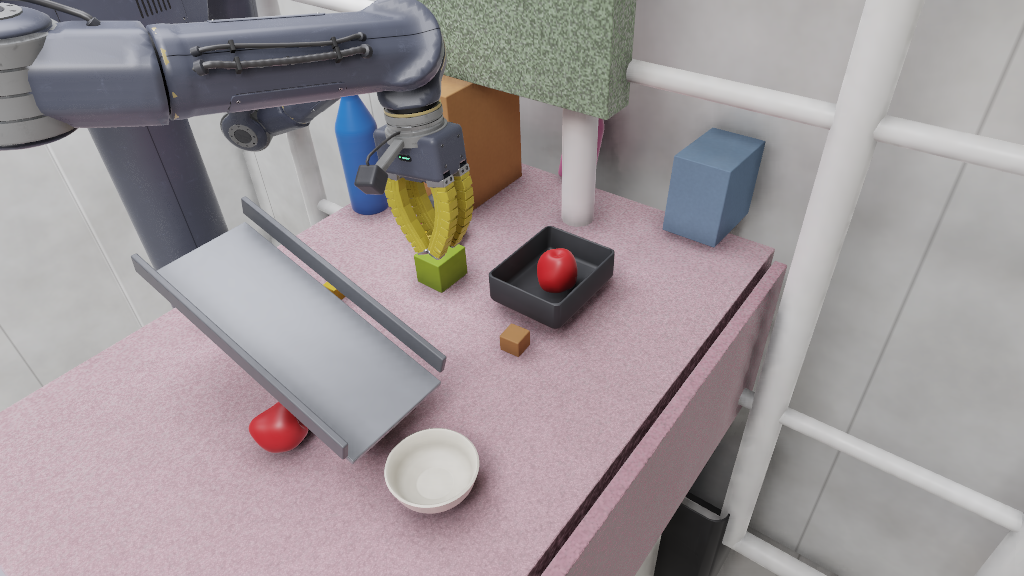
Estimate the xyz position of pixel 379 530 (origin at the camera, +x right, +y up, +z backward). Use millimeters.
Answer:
(-137, -251, -697)

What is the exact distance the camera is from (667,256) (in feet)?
3.410

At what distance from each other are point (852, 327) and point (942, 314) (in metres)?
0.138

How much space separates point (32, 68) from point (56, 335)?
166.9 cm

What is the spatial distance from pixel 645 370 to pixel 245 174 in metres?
1.750

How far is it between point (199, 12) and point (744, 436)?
112.8cm

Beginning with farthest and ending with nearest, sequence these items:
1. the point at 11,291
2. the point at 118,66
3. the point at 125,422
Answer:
the point at 11,291 → the point at 125,422 → the point at 118,66

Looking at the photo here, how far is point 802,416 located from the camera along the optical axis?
106.0 cm

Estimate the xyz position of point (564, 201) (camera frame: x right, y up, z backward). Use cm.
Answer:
(8.5, 14.1, -109.6)

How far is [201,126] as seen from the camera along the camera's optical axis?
2.006 metres

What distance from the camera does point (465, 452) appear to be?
738 millimetres

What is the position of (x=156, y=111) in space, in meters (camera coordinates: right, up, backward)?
(-0.297, 0.147, -0.562)

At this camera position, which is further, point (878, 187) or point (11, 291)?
point (11, 291)

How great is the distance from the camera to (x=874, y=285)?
107.5 centimetres

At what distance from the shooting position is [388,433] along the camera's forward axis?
79.4cm

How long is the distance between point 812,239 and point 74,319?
194.1 cm

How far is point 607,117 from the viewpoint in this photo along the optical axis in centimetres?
91.5

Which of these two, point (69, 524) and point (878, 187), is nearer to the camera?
point (69, 524)

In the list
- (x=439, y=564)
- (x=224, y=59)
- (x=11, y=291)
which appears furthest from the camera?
(x=11, y=291)

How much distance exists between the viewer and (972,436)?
111.0 centimetres

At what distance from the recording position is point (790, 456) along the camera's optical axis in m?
1.386

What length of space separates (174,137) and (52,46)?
0.633 meters

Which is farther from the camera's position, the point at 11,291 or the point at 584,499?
the point at 11,291
